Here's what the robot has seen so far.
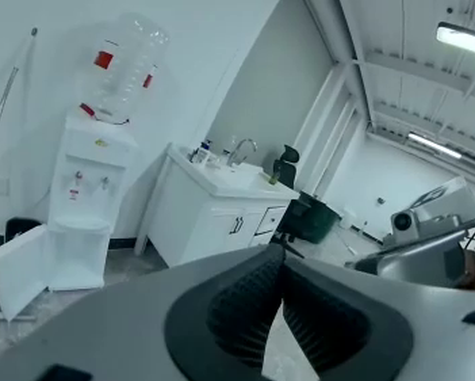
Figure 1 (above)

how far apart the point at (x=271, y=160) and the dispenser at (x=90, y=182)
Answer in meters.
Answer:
about 1.94 m
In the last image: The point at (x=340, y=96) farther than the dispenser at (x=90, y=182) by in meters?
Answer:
about 2.12 m
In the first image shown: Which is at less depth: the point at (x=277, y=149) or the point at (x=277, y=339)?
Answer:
the point at (x=277, y=339)
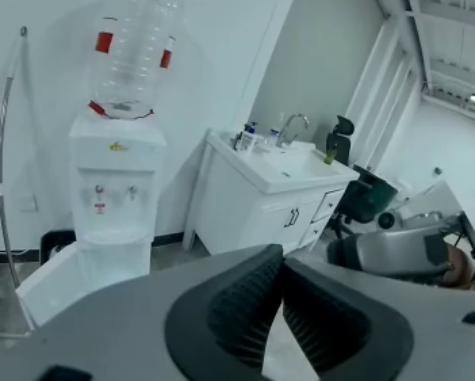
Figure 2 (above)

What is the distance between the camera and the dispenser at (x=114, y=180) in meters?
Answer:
about 0.68 m
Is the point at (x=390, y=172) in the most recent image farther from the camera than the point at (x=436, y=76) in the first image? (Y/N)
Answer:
Y
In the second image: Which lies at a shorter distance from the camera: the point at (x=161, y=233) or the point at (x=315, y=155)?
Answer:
the point at (x=161, y=233)
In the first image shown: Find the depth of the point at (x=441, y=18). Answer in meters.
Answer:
about 0.88 m
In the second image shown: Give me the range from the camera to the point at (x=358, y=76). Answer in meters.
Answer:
about 1.83 m
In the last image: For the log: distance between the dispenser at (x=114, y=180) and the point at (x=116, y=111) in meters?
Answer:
about 0.23 m
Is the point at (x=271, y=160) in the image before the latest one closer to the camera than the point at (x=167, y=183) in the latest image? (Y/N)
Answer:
N
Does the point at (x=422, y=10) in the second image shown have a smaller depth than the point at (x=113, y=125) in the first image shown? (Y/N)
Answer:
N
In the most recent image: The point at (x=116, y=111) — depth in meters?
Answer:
about 0.61 m
